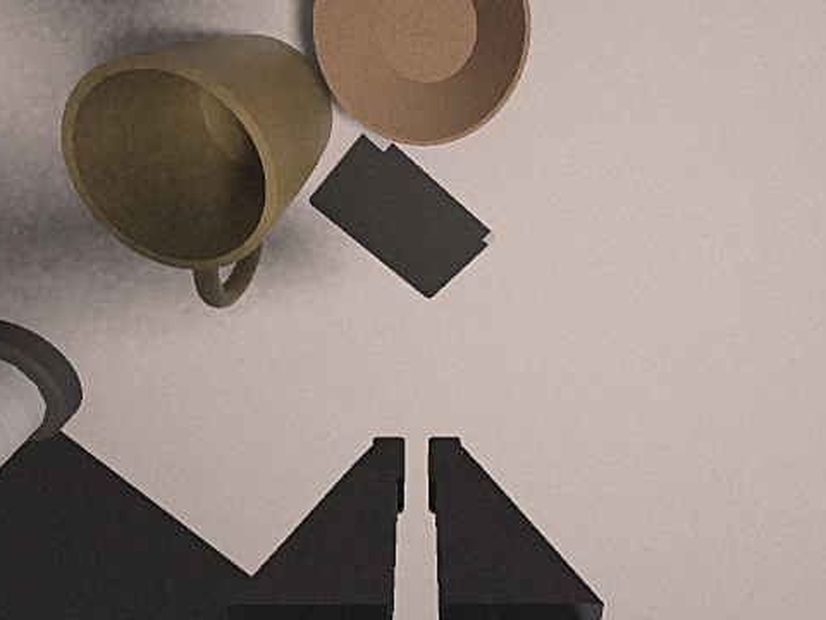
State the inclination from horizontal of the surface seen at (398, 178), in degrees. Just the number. 0
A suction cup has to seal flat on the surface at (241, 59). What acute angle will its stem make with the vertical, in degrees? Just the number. 89
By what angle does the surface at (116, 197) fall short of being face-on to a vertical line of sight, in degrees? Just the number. 90
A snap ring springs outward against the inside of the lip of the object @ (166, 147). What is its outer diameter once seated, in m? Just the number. 0.065
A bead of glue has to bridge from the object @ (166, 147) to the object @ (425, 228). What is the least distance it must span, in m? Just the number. 0.008
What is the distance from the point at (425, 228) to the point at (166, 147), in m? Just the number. 0.127
